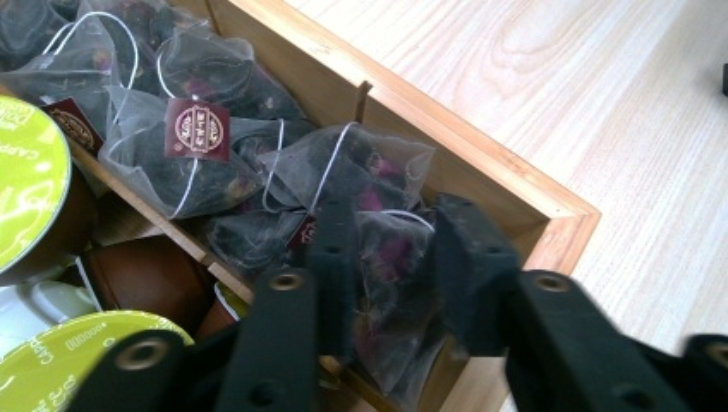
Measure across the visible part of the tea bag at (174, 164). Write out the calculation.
Real span: about 4.8 cm
Opposite edges: (110, 115), (228, 207)
Apparent span = sqrt((228 - 110)^2 + (207 - 115)^2) = 150 px
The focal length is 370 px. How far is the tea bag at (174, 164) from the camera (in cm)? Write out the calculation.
Depth = focal length * real span / apparent span = 370 * 4.8 / 150 = 11.8 cm
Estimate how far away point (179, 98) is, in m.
0.127
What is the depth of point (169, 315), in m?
0.111
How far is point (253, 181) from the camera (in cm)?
13.5
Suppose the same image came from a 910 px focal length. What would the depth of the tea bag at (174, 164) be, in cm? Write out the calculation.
Depth = focal length * real span / apparent span = 910 * 4.8 / 150 = 29.1 cm
